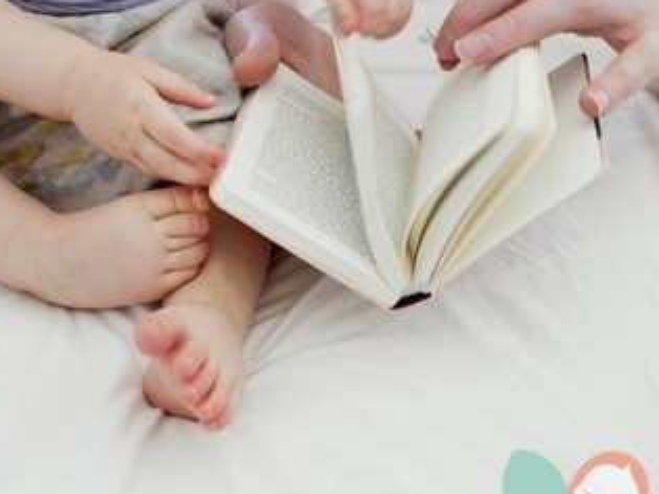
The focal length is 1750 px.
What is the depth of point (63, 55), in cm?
99.1
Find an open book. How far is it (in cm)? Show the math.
Position in the image: (404, 176)
Edges: (212, 197), (597, 139)
Span in pixels = √((597 − 212)² + (197 − 139)²) = 389 px
Physical span ≈ 21.0 cm
Distance = focal length × physical span ÷ span in pixels = 1750 × 21.0 ÷ 389 = 94.5 cm
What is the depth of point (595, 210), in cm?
107.4
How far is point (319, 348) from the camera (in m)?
0.997
